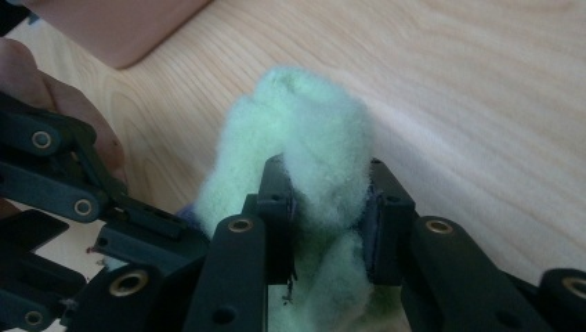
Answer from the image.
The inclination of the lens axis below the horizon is 58°.
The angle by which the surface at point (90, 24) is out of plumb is 5°.
